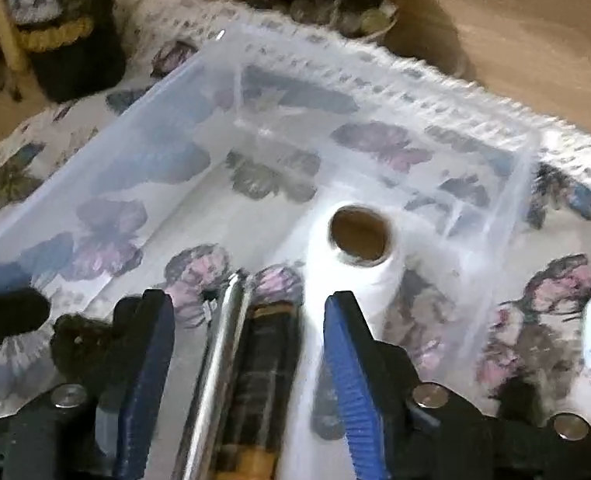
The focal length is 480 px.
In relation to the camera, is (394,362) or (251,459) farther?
(251,459)

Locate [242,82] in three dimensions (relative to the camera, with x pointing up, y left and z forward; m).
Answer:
(0.085, 0.028, 0.250)

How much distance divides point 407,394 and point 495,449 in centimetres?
1.9

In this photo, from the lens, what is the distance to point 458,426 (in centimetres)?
7.1

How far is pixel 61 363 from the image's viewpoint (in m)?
0.18

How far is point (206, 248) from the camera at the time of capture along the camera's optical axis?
0.768ft

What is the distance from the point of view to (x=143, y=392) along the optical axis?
0.08 meters

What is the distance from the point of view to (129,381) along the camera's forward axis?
0.08 metres

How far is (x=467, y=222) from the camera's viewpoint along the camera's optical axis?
9.31 inches

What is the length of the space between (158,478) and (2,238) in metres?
0.11

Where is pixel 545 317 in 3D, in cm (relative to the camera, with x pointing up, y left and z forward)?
(-4.1, -12.6, 21.6)

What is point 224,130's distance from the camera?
0.27 metres

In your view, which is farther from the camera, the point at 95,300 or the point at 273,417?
the point at 95,300

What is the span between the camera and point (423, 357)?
20.5cm

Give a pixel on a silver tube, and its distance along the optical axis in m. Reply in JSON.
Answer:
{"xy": [215, 390], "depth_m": 0.178}

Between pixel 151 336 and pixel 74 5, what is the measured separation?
0.862 feet

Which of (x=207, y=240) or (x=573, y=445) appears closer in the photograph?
(x=573, y=445)

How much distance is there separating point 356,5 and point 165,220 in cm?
19.1

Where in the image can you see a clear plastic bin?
(71, 180)
